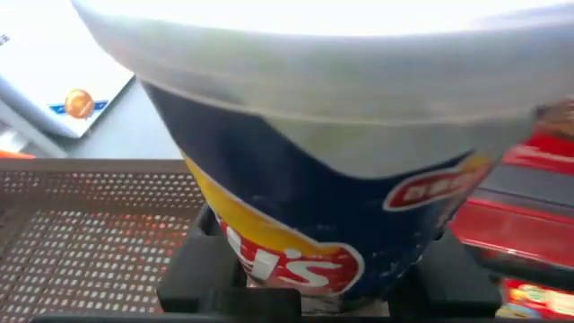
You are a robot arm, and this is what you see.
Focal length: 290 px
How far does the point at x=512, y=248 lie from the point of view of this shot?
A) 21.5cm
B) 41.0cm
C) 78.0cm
A)

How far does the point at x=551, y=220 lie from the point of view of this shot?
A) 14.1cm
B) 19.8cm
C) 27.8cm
B)

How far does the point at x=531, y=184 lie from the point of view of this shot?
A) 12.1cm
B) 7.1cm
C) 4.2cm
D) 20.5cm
D)

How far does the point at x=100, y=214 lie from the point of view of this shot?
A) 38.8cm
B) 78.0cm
A)

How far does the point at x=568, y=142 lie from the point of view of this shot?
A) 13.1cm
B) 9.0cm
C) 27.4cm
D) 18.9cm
D)

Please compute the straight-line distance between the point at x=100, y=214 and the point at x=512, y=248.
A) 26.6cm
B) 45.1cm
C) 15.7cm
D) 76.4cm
B)

